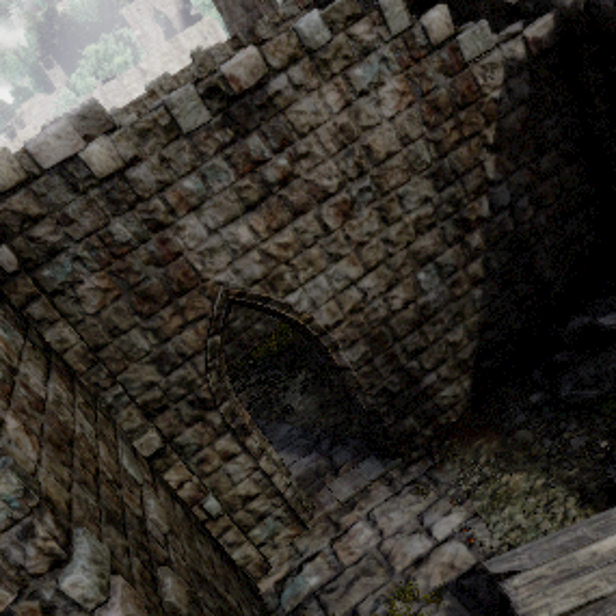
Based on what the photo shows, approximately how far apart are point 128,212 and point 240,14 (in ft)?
74.2

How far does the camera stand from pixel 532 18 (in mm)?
11690

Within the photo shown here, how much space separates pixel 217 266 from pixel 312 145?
7.11ft

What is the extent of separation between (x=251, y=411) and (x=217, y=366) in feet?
23.3

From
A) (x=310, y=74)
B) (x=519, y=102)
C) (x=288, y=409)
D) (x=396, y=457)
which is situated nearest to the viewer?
(x=310, y=74)

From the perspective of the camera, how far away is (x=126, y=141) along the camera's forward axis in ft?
32.8

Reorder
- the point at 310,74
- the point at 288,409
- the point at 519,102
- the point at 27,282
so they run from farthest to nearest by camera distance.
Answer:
the point at 288,409 > the point at 519,102 > the point at 310,74 > the point at 27,282

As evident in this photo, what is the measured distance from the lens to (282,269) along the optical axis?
424 inches

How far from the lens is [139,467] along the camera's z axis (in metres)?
9.43

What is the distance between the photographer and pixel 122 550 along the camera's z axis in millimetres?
6889

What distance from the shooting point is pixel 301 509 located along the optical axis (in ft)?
38.1

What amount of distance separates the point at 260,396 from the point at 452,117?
9110mm

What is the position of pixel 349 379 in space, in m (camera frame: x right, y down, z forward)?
(0.71, 1.22, 11.48)

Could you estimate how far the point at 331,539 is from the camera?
11193mm

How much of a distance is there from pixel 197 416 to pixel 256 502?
5.93 feet

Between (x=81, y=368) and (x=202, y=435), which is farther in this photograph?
(x=202, y=435)

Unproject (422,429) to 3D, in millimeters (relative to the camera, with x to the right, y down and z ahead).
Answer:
(2045, 2168, 12036)

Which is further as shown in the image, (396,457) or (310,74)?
(396,457)

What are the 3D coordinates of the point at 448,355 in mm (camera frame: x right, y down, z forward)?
(2453, 847, 11876)

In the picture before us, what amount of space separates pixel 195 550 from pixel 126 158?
5.18m

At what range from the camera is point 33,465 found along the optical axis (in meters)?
6.45

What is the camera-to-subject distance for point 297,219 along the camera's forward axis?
35.0ft

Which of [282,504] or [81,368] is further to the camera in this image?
[282,504]
